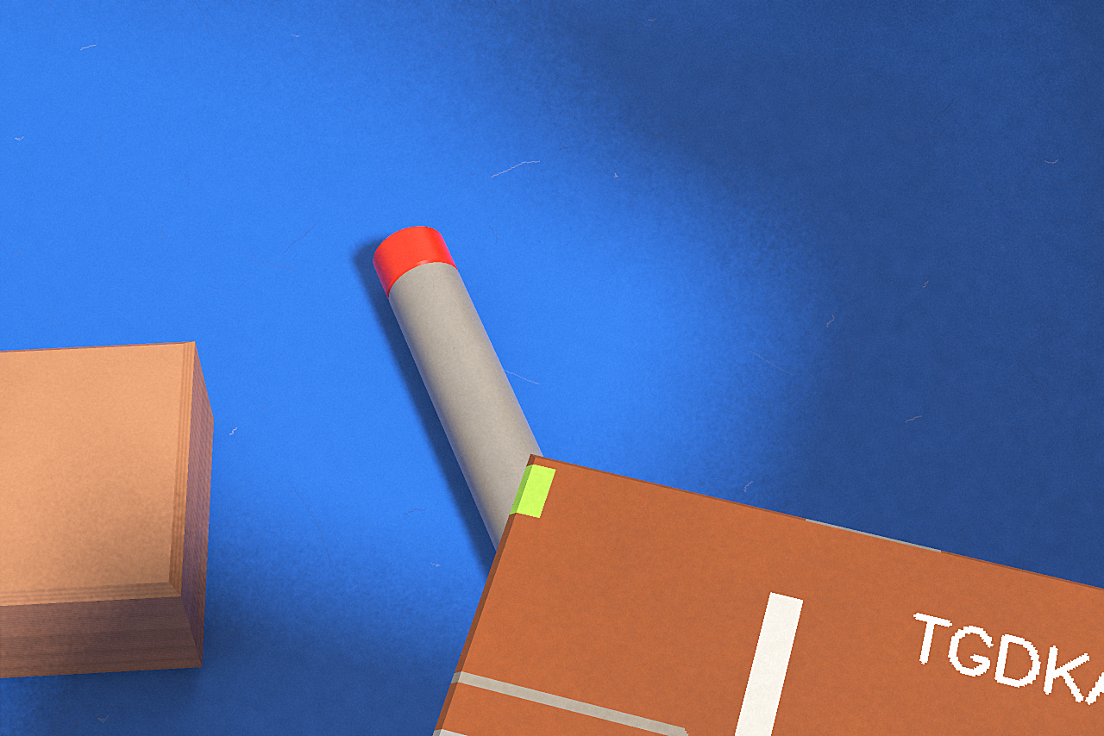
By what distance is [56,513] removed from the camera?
0.372 metres

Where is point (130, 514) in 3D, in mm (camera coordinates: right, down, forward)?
(-78, 27, 372)

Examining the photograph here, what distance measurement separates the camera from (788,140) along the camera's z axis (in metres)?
0.469

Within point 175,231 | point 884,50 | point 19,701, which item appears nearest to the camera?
point 19,701

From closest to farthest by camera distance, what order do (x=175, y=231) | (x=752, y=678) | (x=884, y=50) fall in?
1. (x=752, y=678)
2. (x=175, y=231)
3. (x=884, y=50)

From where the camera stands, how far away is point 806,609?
20.5 centimetres

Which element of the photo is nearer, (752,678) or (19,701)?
(752,678)

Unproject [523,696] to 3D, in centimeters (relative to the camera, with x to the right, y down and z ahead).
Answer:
(-0.3, 3.3, 19.9)

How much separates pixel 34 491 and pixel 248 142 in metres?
0.123

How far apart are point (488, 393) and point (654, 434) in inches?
1.49

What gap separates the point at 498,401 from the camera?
406 millimetres

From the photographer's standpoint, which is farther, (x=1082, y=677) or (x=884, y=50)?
(x=884, y=50)

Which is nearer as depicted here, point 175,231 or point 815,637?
point 815,637

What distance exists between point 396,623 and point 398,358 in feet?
0.212

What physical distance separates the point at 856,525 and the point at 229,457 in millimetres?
130

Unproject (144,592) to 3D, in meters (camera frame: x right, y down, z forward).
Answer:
(-0.074, 0.041, 0.364)

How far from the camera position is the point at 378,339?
43.5 cm

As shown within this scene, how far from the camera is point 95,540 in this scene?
1.210ft

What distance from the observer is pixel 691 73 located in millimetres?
482

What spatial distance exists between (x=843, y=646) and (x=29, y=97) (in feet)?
1.078

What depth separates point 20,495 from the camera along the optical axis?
1.229 ft

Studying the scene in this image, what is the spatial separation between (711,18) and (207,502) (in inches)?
7.08

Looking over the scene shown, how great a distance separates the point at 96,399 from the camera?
15.26 inches
